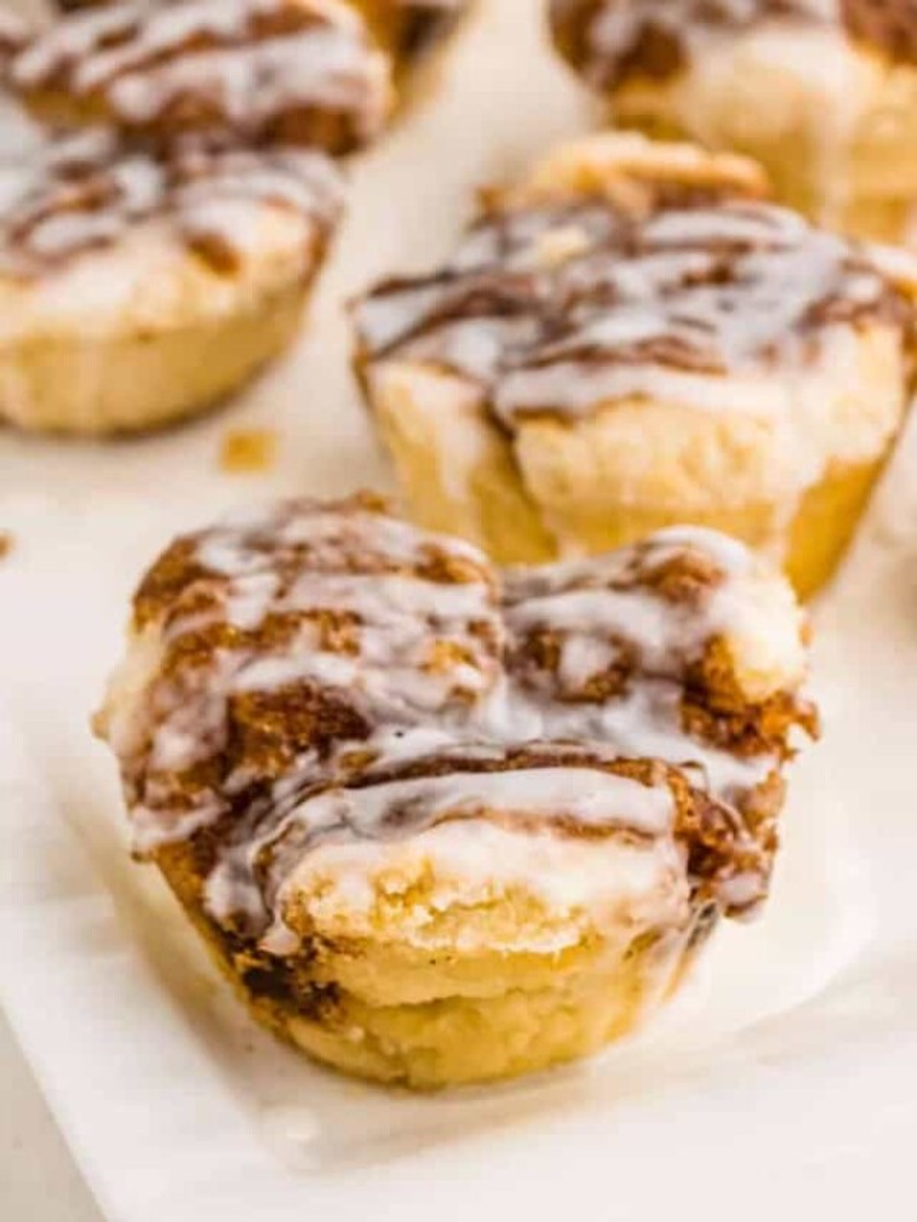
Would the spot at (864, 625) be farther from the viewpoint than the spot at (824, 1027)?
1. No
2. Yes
2.
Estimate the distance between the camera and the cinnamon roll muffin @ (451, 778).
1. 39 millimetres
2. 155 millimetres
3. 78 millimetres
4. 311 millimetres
4.
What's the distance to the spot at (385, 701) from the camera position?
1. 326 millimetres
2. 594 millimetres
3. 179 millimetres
1.
